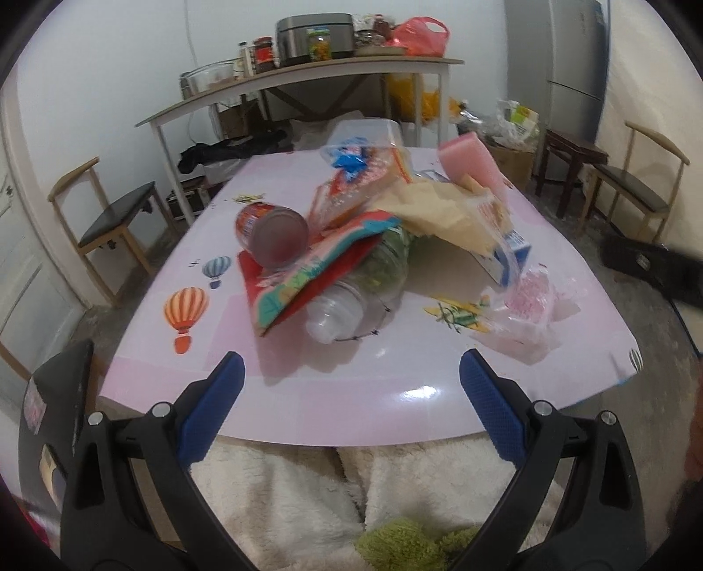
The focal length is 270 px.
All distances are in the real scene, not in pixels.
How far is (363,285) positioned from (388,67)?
791 mm

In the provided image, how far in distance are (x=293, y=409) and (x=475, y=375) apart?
0.14 m

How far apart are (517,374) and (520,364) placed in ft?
0.03

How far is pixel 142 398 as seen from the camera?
0.18m

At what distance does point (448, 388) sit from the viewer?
181mm

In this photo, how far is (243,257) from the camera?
31.6cm

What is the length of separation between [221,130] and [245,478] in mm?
1675

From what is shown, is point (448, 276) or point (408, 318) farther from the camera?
point (448, 276)

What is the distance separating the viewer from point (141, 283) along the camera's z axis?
1071 mm

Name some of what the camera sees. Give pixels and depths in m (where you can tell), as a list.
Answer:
- pink table (333,403): 0.182 m
- pink sponge (472,160): 0.274 m
- clear plastic bottle (351,299)
- crumpled clear pink bag (527,307)
- red can (273,234): 0.247 m
- red snack wrapper (307,281): 0.172 m

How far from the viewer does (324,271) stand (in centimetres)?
18.2

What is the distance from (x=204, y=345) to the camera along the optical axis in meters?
0.23

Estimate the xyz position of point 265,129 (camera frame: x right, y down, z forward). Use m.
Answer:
(-0.597, -1.037, 1.597)

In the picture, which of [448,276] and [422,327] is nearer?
[422,327]

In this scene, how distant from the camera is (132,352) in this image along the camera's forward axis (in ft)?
0.71

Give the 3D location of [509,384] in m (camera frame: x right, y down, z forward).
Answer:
(0.054, 0.036, 0.077)

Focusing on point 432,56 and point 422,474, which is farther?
point 432,56

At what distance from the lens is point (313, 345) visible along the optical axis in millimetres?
221
